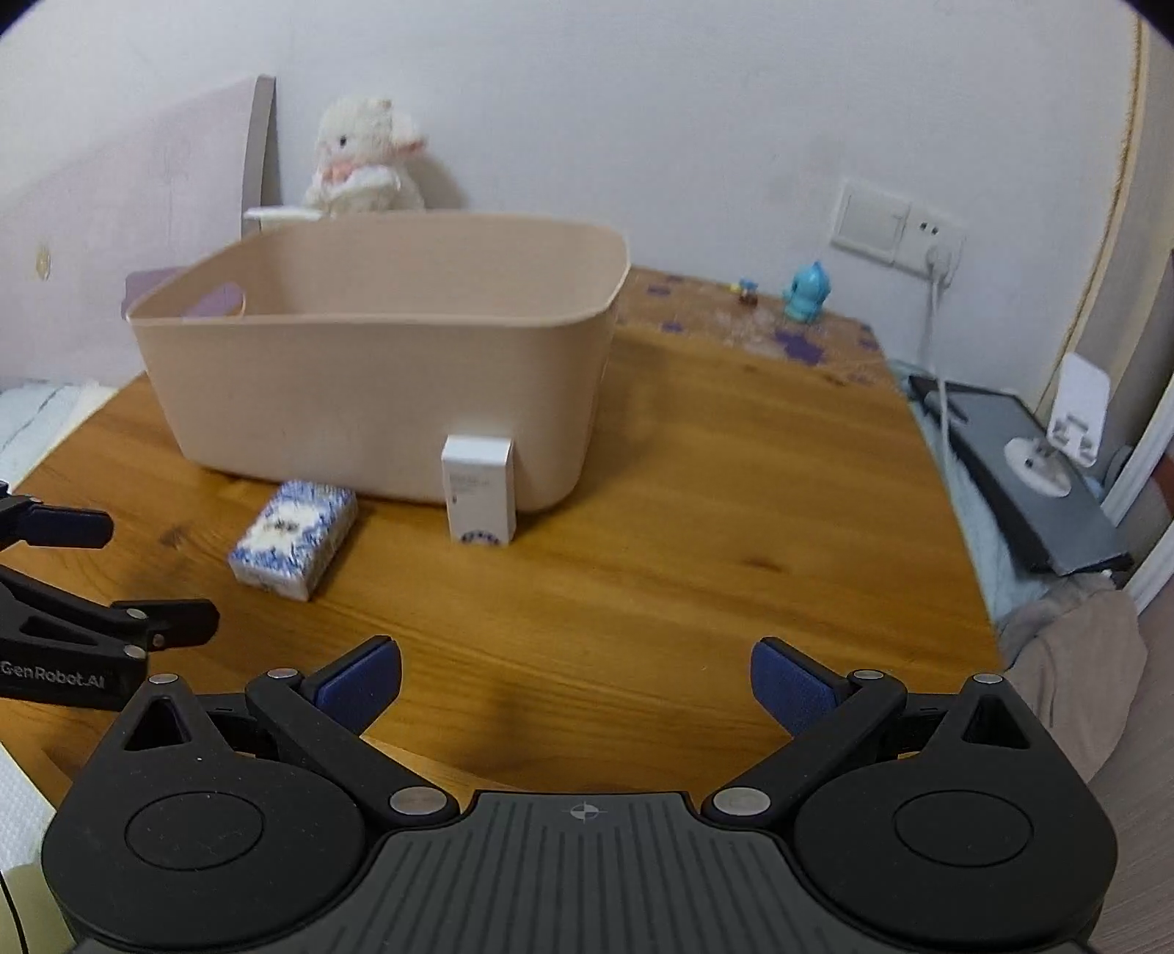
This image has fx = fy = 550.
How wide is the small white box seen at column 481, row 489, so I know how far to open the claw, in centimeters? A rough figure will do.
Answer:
roughly 3 cm
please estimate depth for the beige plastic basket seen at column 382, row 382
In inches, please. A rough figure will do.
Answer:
The camera is 9 in from the beige plastic basket seen at column 382, row 382.
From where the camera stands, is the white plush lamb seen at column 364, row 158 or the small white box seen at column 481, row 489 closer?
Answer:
That's the small white box.
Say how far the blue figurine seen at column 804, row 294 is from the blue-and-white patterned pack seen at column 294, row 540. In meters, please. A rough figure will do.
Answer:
About 0.57 m, straight-line.
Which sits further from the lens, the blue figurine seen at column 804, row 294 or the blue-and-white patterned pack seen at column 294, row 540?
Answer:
My answer is the blue figurine.
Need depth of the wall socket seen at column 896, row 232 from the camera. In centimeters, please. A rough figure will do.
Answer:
It's 53 cm away.
